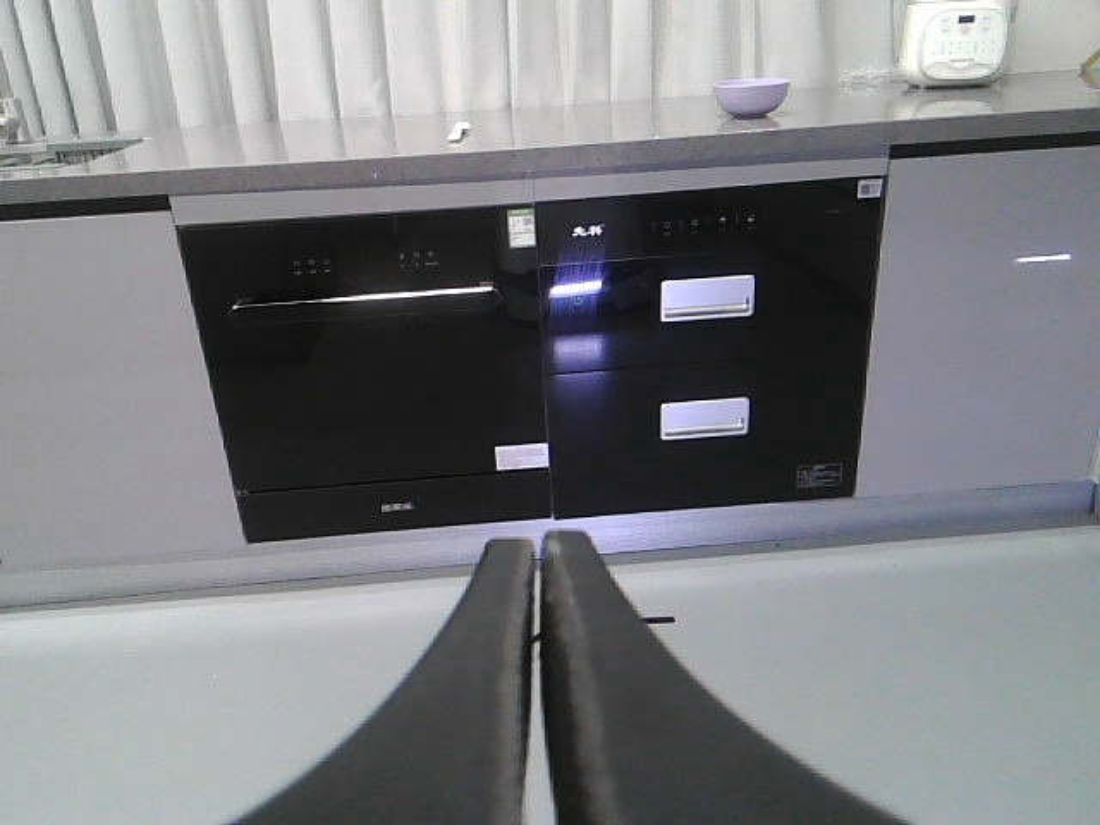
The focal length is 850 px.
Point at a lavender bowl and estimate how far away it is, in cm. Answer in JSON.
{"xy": [750, 97], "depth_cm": 145.3}
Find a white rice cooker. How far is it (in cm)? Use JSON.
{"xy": [954, 40], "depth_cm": 166.9}
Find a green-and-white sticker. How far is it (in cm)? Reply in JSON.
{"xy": [518, 222], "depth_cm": 140.6}
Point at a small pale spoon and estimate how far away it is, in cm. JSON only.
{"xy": [458, 131], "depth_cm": 151.2}
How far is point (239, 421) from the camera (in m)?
1.511
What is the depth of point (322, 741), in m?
1.288
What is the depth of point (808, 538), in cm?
169.7
